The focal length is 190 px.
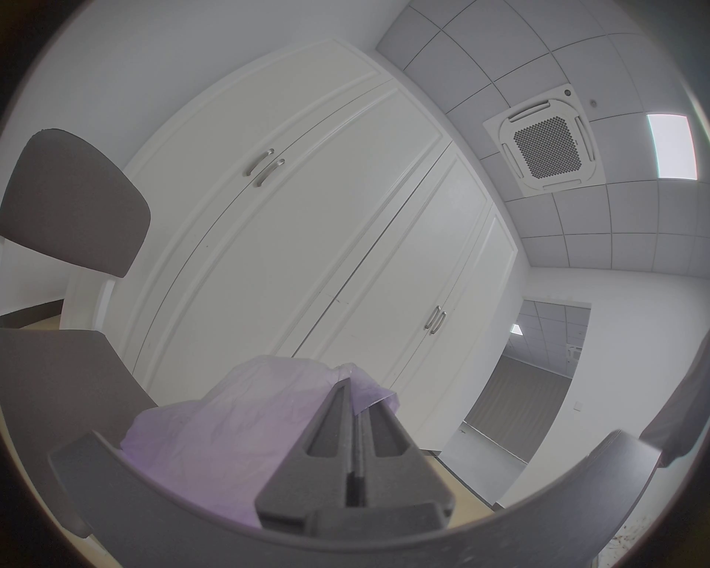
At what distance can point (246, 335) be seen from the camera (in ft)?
1.59

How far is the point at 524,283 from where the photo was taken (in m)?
2.15

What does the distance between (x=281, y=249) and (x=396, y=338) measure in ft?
1.60

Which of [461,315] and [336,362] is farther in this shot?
[461,315]

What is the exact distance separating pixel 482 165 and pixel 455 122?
552 millimetres

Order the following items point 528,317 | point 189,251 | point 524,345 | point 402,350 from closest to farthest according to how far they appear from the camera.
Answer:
1. point 189,251
2. point 402,350
3. point 528,317
4. point 524,345

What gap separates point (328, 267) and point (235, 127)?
0.52 m

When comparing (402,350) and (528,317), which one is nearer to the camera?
(402,350)

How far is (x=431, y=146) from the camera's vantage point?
0.67 m

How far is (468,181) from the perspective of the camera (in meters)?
0.76

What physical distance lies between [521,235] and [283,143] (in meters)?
2.84

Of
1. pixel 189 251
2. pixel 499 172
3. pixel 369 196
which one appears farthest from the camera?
pixel 499 172

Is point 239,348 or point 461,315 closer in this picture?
point 239,348

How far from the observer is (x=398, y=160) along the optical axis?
24.27 inches

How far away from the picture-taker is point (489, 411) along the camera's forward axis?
4749 mm

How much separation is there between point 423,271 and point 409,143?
51.0 cm

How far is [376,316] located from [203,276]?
533 mm

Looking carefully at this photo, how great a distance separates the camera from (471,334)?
847mm

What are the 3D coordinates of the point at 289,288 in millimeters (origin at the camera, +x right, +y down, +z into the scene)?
(-183, 11, 521)

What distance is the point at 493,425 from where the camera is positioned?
4.35 m

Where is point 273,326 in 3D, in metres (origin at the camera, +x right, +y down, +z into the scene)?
(-0.230, 0.118, 0.512)

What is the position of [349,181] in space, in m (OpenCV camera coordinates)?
(-0.016, -0.325, 0.559)

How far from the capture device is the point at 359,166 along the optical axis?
566mm
